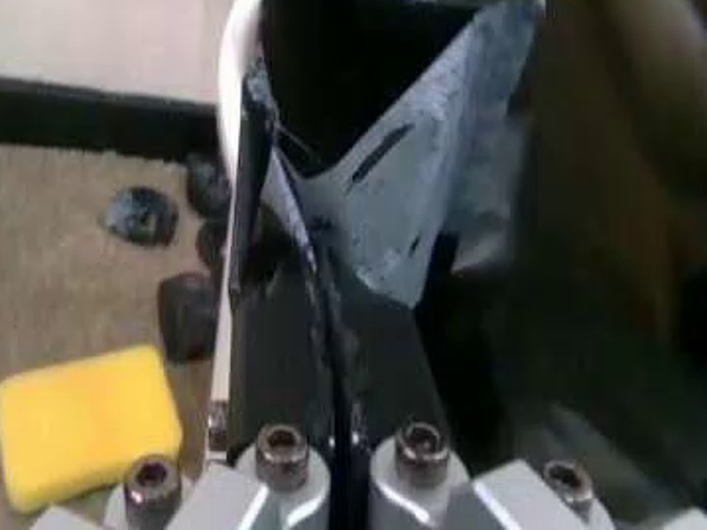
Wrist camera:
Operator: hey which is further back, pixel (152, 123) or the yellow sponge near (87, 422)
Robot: Pixel (152, 123)
